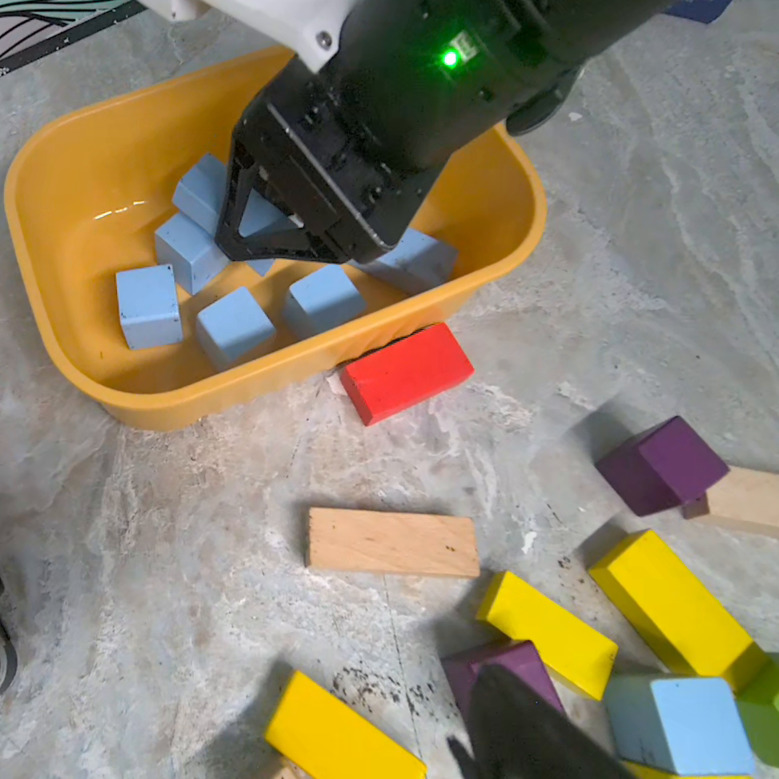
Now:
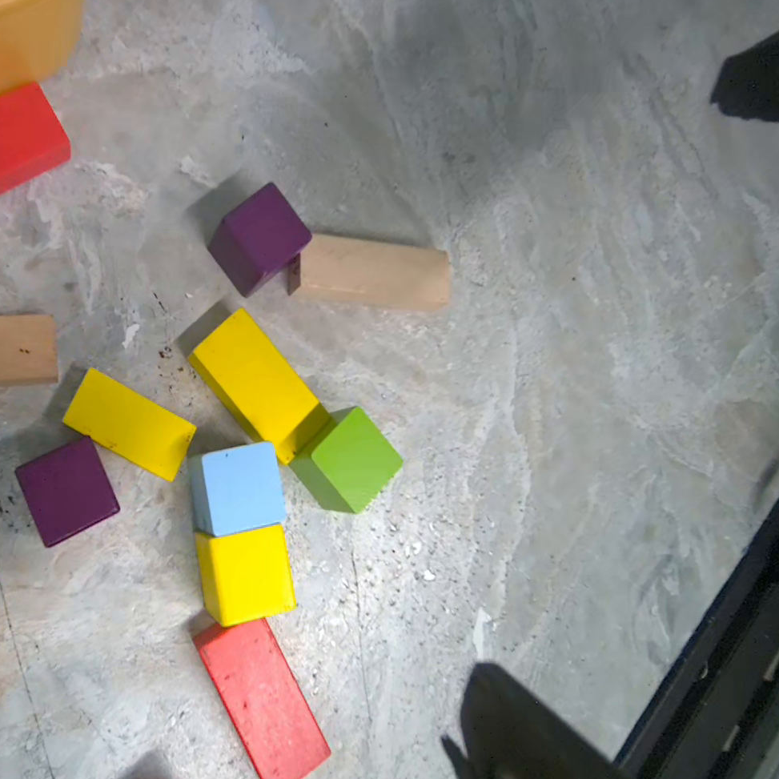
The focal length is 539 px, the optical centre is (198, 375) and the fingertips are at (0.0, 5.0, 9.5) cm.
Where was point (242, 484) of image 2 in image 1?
[700, 722]
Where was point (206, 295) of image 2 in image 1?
[598, 511]
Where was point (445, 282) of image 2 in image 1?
out of view
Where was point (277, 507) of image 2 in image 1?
[742, 755]
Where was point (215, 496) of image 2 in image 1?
[671, 730]
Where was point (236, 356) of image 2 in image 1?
[653, 578]
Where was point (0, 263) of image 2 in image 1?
[409, 465]
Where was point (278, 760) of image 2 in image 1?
out of view
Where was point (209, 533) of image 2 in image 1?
[662, 768]
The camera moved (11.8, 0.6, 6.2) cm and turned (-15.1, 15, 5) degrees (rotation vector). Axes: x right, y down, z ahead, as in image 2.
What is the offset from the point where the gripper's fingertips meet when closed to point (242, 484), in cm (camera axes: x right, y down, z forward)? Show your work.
Same point in image 1: (700, 722)
Lens distortion: small
Without the rotation = (700, 722) rotated by (15.1, -15, -5) degrees = (466, 481)
Shift in x = 466 - 242 = 224 px
Pixels from centre = 466 - 198 = 268 px
Depth = (focal length · move right - pixels from centre · move ahead) / shift = (539 · 11.8 - 268 · 6.2) / 224 = (6360.2 - 1661.6) / 224 = 4698.6 / 224 = 21.0 cm
Right of the camera ≈ 1.7 cm
Down from the camera ≈ 4.0 cm
Offset = (right, down, depth) - fingertips = (1.7, 4.0, 21.0) - (0.0, 5.0, 9.5) = (1.7, -1.0, 11.5) cm
Would the fingertips close on that exact spot? no
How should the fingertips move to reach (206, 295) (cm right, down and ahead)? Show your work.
Same point in image 1: (598, 511)
Lens distortion: small
Without the rotation = (598, 511) rotated by (15.1, -15, -5) degrees = (408, 333)
Shift in x = 408 - 206 = 202 px
Pixels from centre = 408 - 198 = 210 px
Depth = (focal length · move right - pixels from centre · move ahead) / shift = (539 · 11.8 - 210 · 6.2) / 202 = (6360.2 - 1302) / 202 = 5058.2 / 202 = 25.0 cm
Right of the camera ≈ 0.3 cm
Down from the camera ≈ -3.5 cm
Offset = (right, down, depth) - fingertips = (0.3, -3.5, 25.0) - (0.0, 5.0, 9.5) = (0.3, -8.5, 15.5) cm
Would the fingertips close on that exact spot? no
